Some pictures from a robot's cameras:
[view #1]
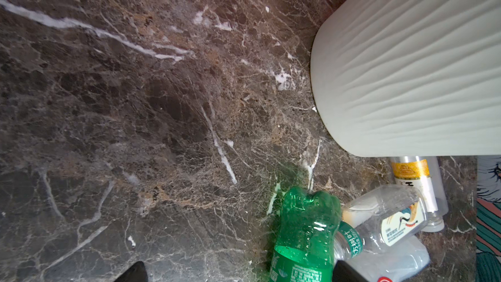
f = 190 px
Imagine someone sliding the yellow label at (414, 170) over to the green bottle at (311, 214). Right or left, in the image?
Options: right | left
left
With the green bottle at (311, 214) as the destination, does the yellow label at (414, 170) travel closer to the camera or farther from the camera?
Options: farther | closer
closer
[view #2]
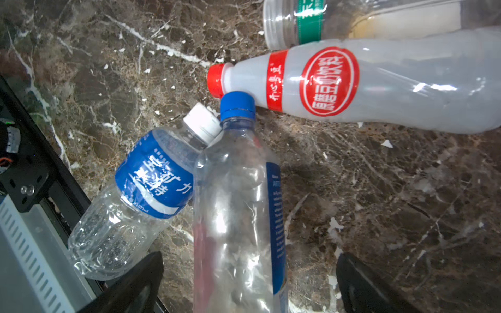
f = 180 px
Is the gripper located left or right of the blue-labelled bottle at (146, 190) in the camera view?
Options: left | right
right
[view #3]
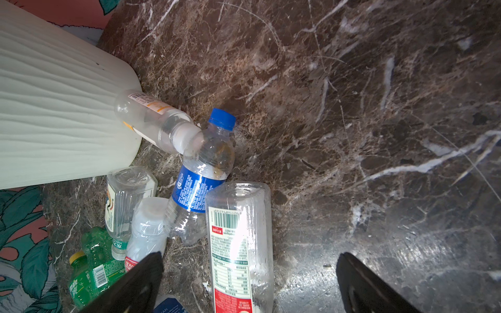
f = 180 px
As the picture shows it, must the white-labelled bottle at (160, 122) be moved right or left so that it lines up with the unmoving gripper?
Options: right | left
right
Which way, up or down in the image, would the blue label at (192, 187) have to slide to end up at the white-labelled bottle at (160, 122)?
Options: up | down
up
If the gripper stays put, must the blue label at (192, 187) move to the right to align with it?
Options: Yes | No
Yes
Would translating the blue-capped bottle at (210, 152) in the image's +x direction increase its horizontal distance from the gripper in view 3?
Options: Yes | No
No
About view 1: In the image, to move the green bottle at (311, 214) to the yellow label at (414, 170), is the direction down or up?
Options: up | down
up
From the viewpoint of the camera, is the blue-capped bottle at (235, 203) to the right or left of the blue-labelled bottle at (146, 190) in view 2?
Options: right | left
right
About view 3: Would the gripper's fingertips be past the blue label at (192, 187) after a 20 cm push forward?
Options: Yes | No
Yes
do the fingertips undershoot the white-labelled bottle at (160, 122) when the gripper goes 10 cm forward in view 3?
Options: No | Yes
Yes
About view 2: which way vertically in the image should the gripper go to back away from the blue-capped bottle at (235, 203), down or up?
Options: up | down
down
